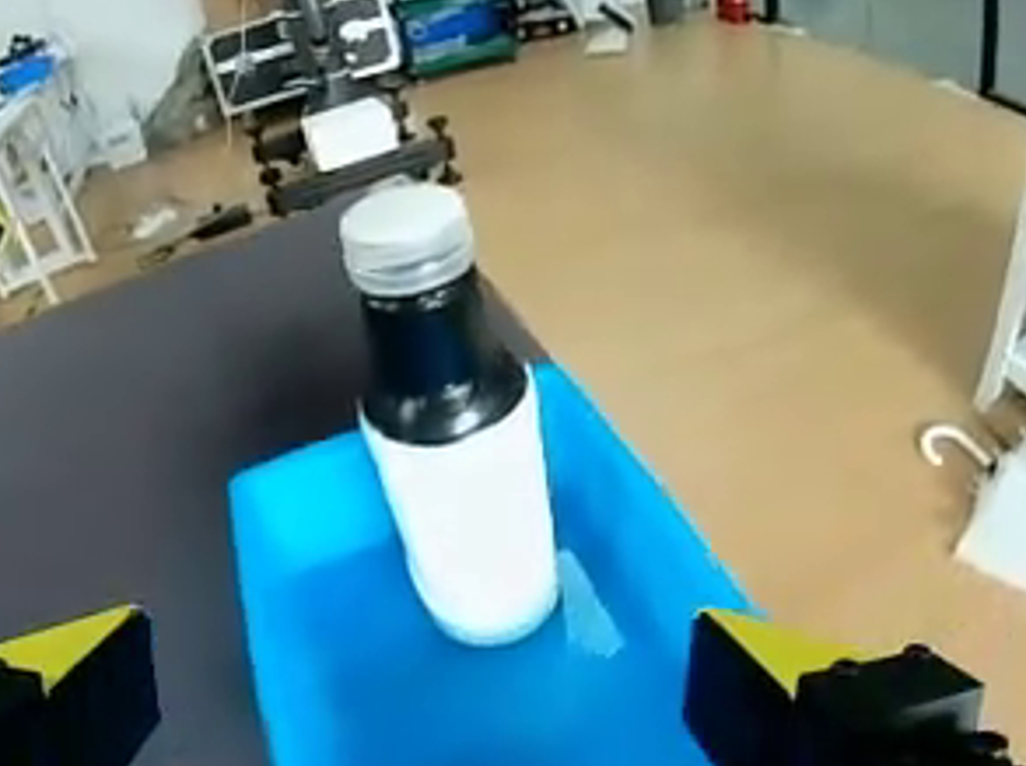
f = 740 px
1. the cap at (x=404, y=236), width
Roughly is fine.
I'd say 4 centimetres.
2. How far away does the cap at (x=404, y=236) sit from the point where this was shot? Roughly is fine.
Roughly 22 centimetres.
